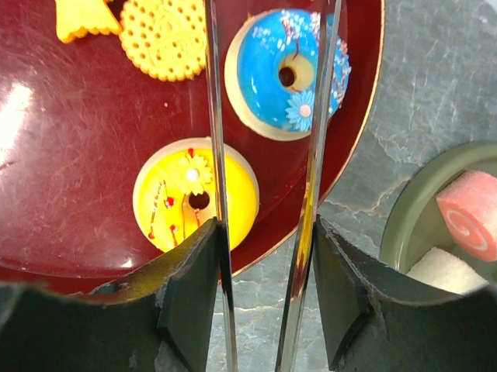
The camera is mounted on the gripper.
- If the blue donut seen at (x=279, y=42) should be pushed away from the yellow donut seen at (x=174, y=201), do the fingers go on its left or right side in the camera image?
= left
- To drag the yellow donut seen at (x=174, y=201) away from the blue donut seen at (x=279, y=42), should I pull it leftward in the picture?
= yes
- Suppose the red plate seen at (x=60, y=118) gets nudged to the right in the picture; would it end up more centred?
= yes
